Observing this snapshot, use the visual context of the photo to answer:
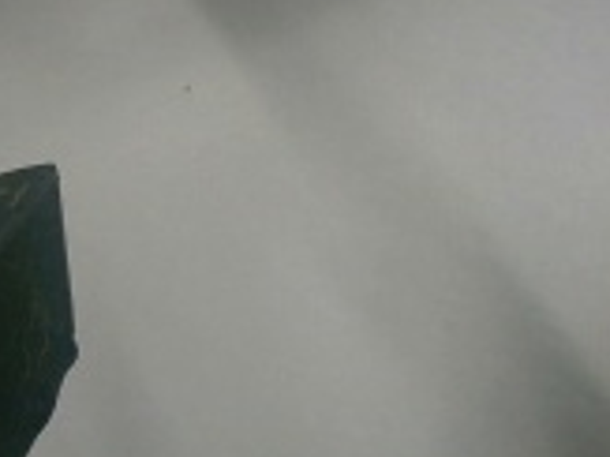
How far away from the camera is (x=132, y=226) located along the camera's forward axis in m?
0.174

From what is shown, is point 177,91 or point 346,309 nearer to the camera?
point 346,309

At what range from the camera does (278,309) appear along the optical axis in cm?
15.6

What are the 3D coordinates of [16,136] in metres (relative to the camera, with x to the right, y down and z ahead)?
(-0.069, -0.022, 0.194)

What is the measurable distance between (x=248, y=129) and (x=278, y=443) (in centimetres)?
6.7

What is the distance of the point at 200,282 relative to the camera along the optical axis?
16.3cm

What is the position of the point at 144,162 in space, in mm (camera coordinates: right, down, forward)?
(-36, -14, 180)

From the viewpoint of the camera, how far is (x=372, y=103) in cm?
16.9

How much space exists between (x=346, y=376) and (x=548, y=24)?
82 millimetres

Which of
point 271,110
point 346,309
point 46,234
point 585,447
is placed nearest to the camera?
point 46,234

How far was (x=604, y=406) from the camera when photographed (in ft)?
0.437

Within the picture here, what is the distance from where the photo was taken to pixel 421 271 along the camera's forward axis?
0.497ft

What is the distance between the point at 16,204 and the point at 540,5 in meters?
0.120

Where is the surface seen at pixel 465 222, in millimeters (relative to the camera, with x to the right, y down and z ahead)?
(30, -1, 153)

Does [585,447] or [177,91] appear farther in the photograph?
[177,91]

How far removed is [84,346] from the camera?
0.165 metres

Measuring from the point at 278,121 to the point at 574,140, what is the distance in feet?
0.198

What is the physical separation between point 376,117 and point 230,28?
1.77 inches

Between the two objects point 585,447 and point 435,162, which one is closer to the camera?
point 585,447

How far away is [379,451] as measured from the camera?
140 millimetres

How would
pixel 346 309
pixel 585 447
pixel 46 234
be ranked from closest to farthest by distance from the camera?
pixel 46 234 → pixel 585 447 → pixel 346 309

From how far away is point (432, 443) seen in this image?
138 mm

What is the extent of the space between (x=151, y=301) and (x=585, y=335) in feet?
0.273
